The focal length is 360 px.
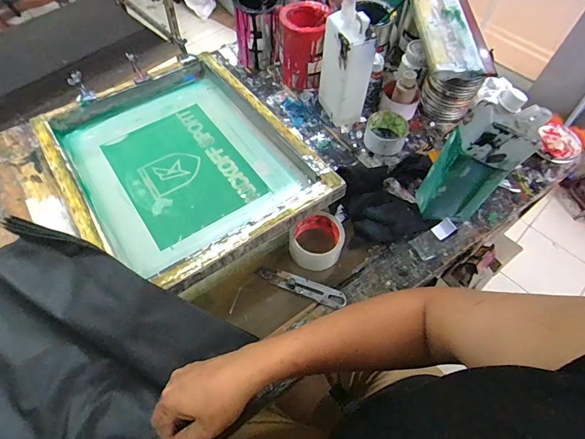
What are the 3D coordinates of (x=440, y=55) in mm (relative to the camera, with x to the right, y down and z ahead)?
(265, -295, 652)

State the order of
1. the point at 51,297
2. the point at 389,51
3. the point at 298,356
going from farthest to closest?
the point at 389,51 > the point at 51,297 > the point at 298,356

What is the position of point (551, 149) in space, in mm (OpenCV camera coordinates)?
(548, -148, 768)

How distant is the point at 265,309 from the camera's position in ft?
1.941

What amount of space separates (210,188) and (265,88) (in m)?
0.331

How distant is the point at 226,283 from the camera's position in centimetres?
61.2

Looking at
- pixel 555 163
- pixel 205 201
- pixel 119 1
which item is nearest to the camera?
pixel 205 201

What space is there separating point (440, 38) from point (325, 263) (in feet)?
1.543

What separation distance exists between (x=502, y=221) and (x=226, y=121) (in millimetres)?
587

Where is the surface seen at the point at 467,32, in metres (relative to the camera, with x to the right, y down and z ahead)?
(0.328, -0.351, 0.682)

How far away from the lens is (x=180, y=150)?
0.722 metres

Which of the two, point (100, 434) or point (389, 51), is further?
point (389, 51)

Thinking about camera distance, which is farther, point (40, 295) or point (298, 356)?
point (40, 295)

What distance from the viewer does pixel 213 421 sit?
370mm

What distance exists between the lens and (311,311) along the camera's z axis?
594 millimetres

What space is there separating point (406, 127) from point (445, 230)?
0.751ft

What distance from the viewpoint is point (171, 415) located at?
1.278ft

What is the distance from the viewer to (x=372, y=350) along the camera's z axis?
39.9cm

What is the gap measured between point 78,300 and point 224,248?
0.208 metres

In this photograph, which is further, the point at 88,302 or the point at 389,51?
the point at 389,51

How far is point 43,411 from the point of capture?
49.5 cm

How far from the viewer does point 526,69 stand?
2097mm

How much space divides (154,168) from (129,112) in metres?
0.195
